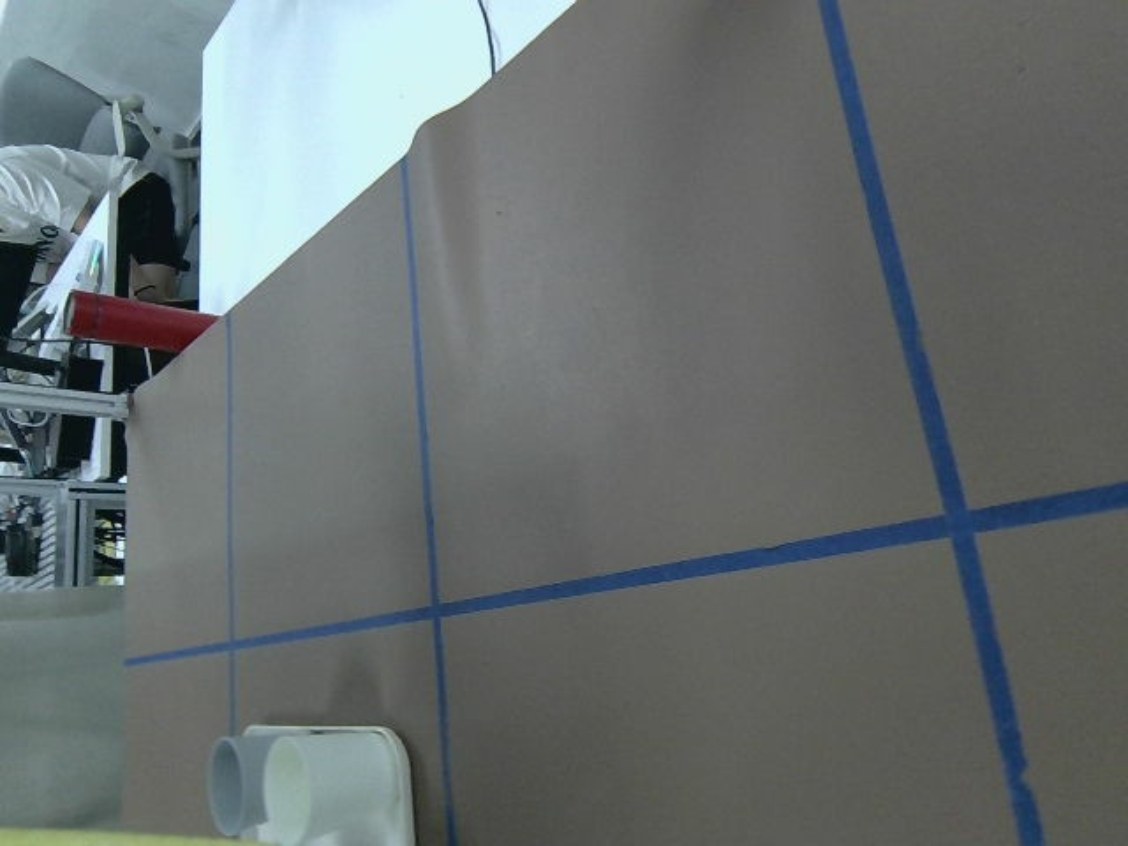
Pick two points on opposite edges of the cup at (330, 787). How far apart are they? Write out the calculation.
Real size: about 10.0 cm
Edge pixels: (265, 792), (397, 783)
Apparent size = sqrt((397 - 265)^2 + (792 - 783)^2) = 132 px
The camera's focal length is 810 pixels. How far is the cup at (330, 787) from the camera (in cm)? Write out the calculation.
Distance = focal length * real size / apparent size = 810 * 10.0 / 132 = 61.4 cm
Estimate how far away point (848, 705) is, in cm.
38.0
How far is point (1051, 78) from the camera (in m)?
0.34
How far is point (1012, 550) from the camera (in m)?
0.34
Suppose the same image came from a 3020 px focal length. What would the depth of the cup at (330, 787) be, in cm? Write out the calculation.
Distance = focal length * real size / apparent size = 3020 * 10.0 / 132 = 228.8 cm
